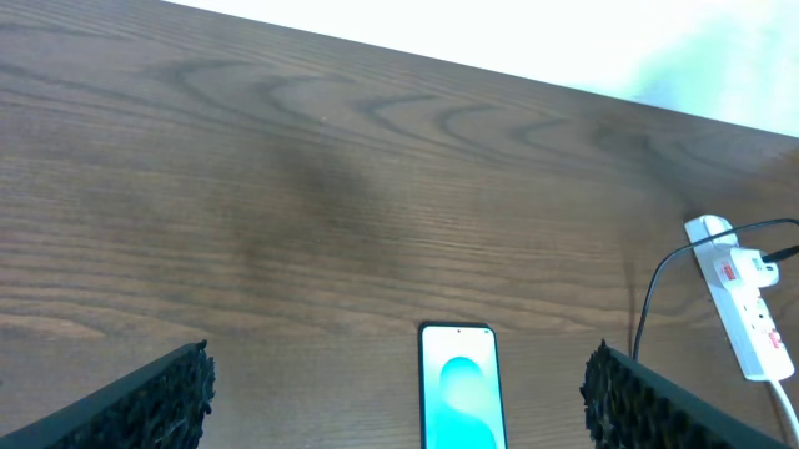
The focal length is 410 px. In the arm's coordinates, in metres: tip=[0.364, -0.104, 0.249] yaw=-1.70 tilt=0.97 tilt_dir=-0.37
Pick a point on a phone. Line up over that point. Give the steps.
Phone: at (458, 362)
Going straight down, the gripper lands at: (288, 411)
Error right in the picture ≈ 0.142 m
Error up in the picture ≈ 0.045 m
Picture right, in the arm's axes = (cos(yaw), sin(yaw)) = (cos(-1.70), sin(-1.70)) = (-0.129, -0.992)
Picture up, in the arm's axes = (-sin(yaw), cos(yaw)) = (0.992, -0.129)
Move = error right × picture right + error up × picture up = 0.142 × (-0.129, -0.992) + 0.045 × (0.992, -0.129) = (0.026, -0.147) m
Goal = tip + move = (0.364, -0.104) + (0.026, -0.147) = (0.390, -0.251) m
Length of the move = √(0.026² + (-0.147)²) = 0.149 m
Lined up to begin with (within 0.02 m)? 0.149 ≥ 0.02, so no
